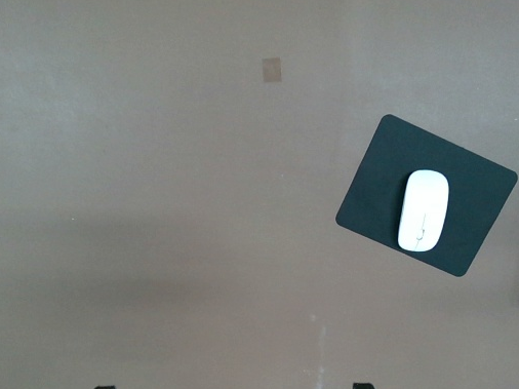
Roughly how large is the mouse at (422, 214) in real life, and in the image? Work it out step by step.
Actual span ≈ 10.9 cm
Opposite edges: (417, 251), (430, 171)
Apparent span = √((430 - 417)² + (251 - 171)²) = 81 px
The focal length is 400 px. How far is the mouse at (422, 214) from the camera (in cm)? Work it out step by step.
Distance = focal length · actual span / apparent span = 400 · 10.9 / 81 = 53.8 cm
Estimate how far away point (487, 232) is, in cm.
55.8
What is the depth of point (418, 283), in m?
0.576
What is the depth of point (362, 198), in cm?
55.3
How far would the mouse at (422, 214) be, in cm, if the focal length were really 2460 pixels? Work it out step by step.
Distance = focal length · actual span / apparent span = 2460 · 10.9 / 81 = 331.0 cm
